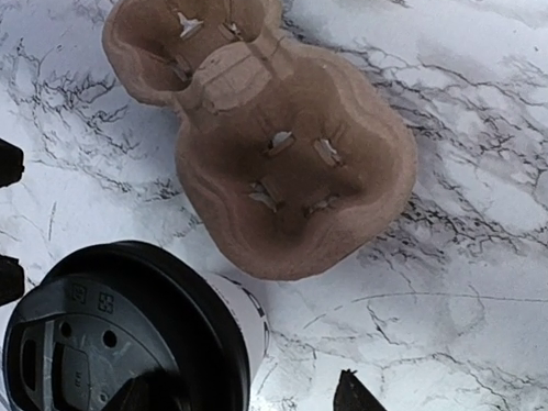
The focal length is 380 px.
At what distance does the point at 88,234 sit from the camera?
23.7 cm

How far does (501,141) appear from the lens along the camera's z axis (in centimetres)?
20.0

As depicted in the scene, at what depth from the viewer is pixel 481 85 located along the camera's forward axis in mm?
207

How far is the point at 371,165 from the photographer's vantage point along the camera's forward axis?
0.193 m

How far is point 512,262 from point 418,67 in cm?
12.9

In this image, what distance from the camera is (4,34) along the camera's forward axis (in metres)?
0.292

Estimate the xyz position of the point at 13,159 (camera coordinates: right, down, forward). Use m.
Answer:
(-0.088, -0.016, 0.108)

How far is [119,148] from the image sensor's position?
0.242 meters

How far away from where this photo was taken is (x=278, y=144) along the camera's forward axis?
0.220 m

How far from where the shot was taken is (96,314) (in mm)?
91

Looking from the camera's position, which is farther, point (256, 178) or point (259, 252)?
point (256, 178)

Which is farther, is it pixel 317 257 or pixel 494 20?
pixel 494 20

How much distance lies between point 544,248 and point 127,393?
224 mm

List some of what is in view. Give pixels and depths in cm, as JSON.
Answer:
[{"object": "lid", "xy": [114, 340], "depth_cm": 9.1}, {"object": "carrier", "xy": [268, 120], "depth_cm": 20.3}]

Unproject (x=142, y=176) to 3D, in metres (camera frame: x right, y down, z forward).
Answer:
(-0.085, -0.019, 0.236)

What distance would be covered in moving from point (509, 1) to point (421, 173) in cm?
15.3

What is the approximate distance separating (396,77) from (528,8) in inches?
5.03

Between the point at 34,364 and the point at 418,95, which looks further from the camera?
the point at 418,95
